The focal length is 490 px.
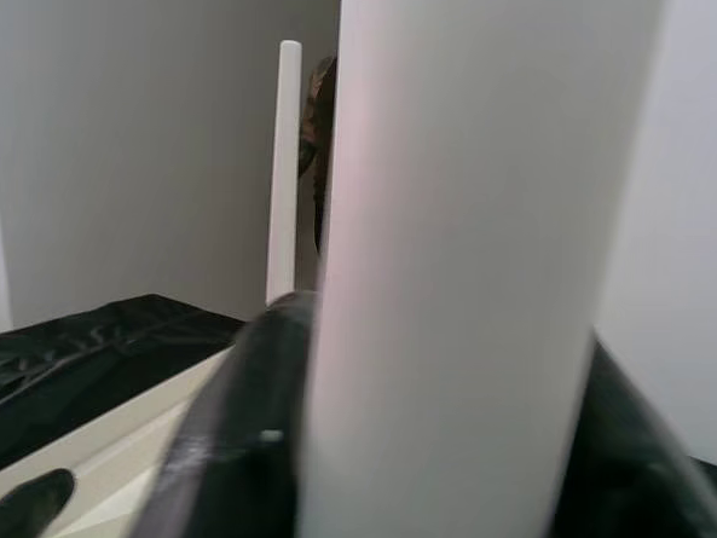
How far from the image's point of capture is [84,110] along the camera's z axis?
830 millimetres

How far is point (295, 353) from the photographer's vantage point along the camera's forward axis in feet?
0.21

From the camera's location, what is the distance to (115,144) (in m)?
0.87

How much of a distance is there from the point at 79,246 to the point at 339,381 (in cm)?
94.6

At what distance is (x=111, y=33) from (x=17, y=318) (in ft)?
1.68

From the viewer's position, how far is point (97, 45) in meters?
0.82

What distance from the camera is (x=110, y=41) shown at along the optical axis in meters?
0.84

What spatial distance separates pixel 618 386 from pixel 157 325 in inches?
32.93

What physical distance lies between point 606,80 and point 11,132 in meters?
0.94

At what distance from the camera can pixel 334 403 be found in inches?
2.28

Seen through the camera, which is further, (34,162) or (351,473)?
(34,162)

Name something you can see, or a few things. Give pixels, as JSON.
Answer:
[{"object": "leg", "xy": [460, 273]}]

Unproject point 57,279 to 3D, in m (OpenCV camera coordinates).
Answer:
(-0.523, 0.019, 0.850)

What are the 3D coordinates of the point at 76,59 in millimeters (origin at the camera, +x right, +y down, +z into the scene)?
(-473, -351, 811)

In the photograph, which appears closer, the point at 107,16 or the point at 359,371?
the point at 359,371

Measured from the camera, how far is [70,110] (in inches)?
32.18

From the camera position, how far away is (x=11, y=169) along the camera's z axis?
778 millimetres
